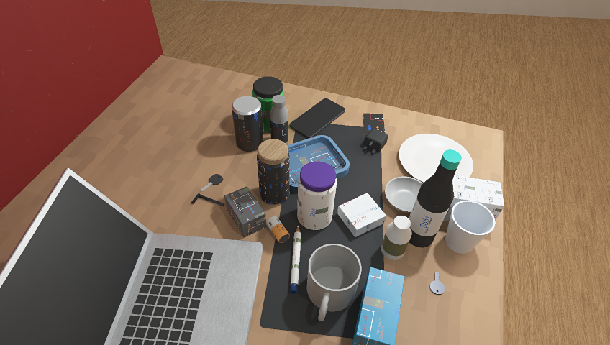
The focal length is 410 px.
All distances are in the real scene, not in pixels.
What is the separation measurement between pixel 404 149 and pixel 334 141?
0.555 feet

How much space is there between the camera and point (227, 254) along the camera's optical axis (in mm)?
786

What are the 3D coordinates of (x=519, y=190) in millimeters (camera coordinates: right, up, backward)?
(1079, -92, -2074)

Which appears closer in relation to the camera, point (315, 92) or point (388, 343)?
point (388, 343)

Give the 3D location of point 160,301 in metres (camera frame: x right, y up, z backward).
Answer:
(-0.251, -0.225, -0.719)

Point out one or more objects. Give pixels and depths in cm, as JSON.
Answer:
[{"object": "bottle", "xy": [396, 238], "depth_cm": 75.3}, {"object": "card", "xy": [372, 122], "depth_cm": 107.1}, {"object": "marker", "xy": [296, 261], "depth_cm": 77.7}]

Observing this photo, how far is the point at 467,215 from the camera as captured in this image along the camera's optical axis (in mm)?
820

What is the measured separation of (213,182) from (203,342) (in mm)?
353

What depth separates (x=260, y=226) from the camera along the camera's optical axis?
2.720 feet

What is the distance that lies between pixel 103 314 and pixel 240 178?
384mm

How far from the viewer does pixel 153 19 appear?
1174mm

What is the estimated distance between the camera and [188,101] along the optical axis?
3.635 feet

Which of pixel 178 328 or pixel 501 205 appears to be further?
pixel 501 205

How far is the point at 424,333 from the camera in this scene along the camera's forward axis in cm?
70.9

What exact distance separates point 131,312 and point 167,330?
7.6 centimetres

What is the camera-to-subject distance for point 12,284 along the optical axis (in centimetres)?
56.4

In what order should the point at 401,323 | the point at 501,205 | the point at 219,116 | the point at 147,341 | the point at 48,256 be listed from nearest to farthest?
1. the point at 48,256
2. the point at 147,341
3. the point at 401,323
4. the point at 501,205
5. the point at 219,116

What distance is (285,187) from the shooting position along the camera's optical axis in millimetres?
853
